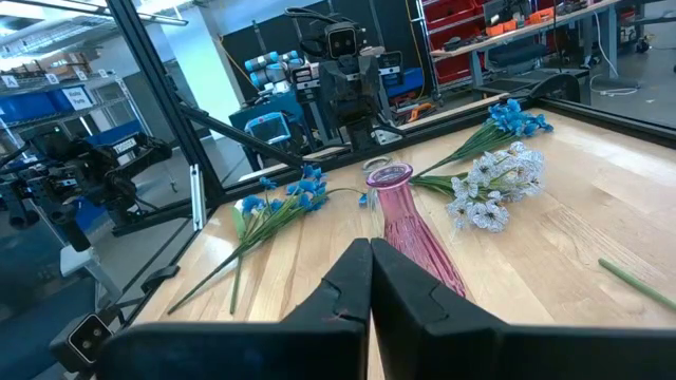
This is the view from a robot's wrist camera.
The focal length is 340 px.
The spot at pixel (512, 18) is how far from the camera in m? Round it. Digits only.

3.0

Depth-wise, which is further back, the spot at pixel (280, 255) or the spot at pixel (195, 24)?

spot at pixel (195, 24)

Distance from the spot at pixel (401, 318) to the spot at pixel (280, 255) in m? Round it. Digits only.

0.4

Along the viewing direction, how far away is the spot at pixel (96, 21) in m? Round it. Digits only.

4.2

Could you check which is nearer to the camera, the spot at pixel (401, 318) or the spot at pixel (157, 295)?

spot at pixel (401, 318)

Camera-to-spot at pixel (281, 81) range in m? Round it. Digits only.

2.7

